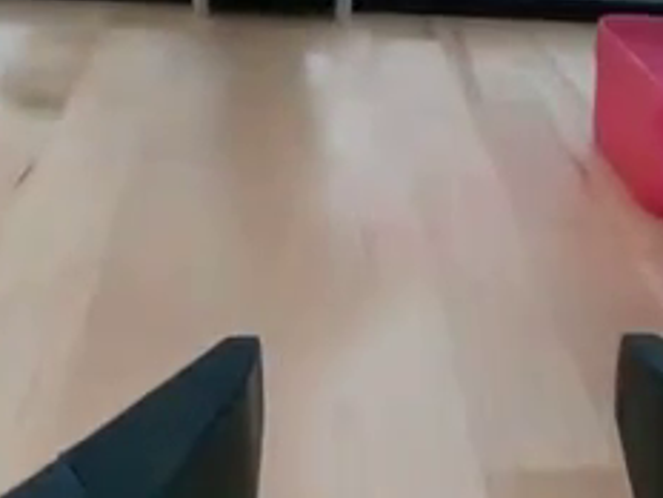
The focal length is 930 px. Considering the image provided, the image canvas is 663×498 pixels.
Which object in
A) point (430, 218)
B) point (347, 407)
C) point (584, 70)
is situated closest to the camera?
point (347, 407)

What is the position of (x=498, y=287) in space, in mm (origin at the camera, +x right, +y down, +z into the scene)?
(73, 17, 399)

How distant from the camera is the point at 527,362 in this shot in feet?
1.165

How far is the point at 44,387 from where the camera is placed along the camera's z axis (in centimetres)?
32.8

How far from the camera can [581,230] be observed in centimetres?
44.5

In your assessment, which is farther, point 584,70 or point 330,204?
point 584,70

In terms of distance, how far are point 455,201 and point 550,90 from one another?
0.177 metres

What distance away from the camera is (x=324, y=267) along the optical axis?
0.405 metres

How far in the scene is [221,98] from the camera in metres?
0.557

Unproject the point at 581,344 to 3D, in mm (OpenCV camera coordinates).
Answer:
(100, 38, 366)

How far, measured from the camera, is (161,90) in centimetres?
56.1

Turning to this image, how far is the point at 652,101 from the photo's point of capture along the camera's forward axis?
45.3 cm

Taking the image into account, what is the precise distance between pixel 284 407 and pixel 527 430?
8.5 cm

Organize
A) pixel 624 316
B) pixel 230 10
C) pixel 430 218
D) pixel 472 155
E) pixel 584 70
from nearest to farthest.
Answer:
pixel 624 316
pixel 430 218
pixel 472 155
pixel 584 70
pixel 230 10

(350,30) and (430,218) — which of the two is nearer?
(430,218)

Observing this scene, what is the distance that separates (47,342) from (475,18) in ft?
1.582

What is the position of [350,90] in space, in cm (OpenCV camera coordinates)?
(1.2, -9.9, 57.8)

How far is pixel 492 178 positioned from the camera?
0.488 m

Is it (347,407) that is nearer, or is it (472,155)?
(347,407)

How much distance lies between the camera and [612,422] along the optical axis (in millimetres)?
328

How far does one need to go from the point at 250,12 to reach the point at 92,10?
115mm

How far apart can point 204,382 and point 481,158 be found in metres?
0.432
